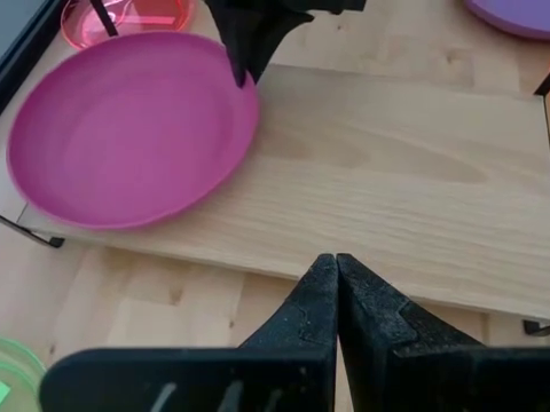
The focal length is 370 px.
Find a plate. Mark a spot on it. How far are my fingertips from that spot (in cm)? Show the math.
Where the fingertips would meet: at (336, 274), depth ≈ 11.0 cm
Plate: at (127, 126), depth ≈ 30.6 cm
Ahead = object depth − fingertip depth = 30.6 − 11.0 = 19.6 cm
Right of the fingertips ≈ -15.4 cm
Down from the fingertips ≈ -8.8 cm
Distance = √(ahead² + right² + down²) = √(19.6² + (-15.4)² + (-8.8)²) = 26.4 cm
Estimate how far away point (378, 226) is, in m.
0.270
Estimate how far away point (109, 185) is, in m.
0.277
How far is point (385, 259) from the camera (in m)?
0.259
